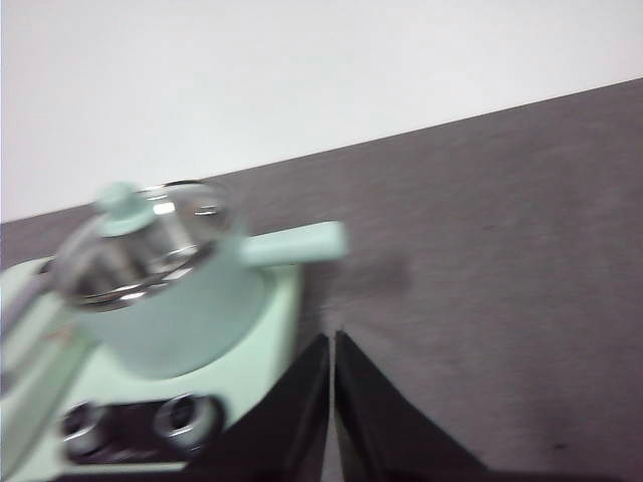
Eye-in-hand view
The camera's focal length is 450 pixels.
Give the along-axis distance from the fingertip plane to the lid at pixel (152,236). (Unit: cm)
23.3 centimeters

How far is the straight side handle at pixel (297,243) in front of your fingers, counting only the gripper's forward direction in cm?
22.2 centimeters

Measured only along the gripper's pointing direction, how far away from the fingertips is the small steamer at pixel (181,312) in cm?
18.4 centimeters

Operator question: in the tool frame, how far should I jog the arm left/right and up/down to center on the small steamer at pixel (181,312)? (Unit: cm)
Left by 10.8 centimeters and down by 9.7 centimeters

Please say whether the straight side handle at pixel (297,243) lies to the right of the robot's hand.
No

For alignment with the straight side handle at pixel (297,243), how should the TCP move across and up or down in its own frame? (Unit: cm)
Left by 2.5 centimeters and down by 5.8 centimeters

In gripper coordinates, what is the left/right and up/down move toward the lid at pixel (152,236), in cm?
Left by 14.1 centimeters and down by 5.6 centimeters

